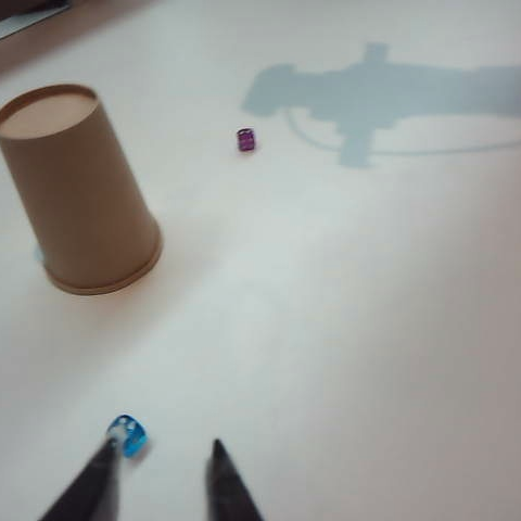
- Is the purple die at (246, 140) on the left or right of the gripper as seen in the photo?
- right
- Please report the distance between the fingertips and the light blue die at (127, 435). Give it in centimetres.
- about 11.3 centimetres
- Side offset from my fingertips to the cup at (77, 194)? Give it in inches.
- left by 2.2 inches
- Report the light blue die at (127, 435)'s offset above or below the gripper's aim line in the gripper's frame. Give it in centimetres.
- down by 7.9 centimetres
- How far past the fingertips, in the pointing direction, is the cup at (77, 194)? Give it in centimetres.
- about 15.7 centimetres
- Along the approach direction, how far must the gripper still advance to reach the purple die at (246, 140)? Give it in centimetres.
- about 28.3 centimetres
